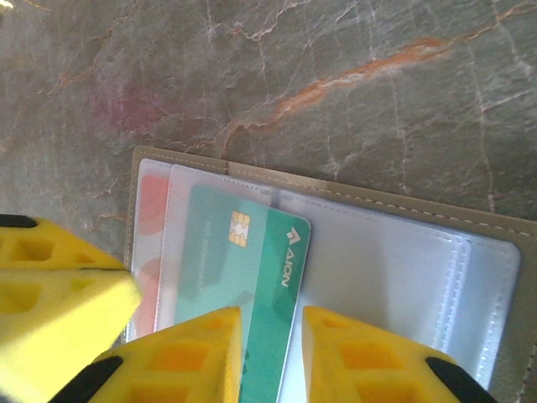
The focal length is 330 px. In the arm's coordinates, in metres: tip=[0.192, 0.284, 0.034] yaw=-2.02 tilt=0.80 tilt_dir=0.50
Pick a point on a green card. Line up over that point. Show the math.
Green card: pixel (281, 277)
Spot straight below the gripper: (296, 311)
Gap right in the picture: about -0.007 m
Gap up in the picture: about 0.009 m
Picture right, in the arm's axes = (cos(yaw), sin(yaw)) = (cos(-2.02), sin(-2.02)) = (-0.434, -0.901)
Picture up, in the arm's axes = (-sin(yaw), cos(yaw)) = (0.901, -0.434)
Move = gap right * picture right + gap up * picture up = -0.007 * (-0.434, -0.901) + 0.009 * (0.901, -0.434) = (0.011, 0.002) m
New position = tip + move = (0.192, 0.284) + (0.011, 0.002) = (0.203, 0.286) m
Distance to move = sqrt(0.011^2 + 0.002^2) = 0.011 m
Already lined up (within 0.02 m)? 0.011 < 0.02, so yes
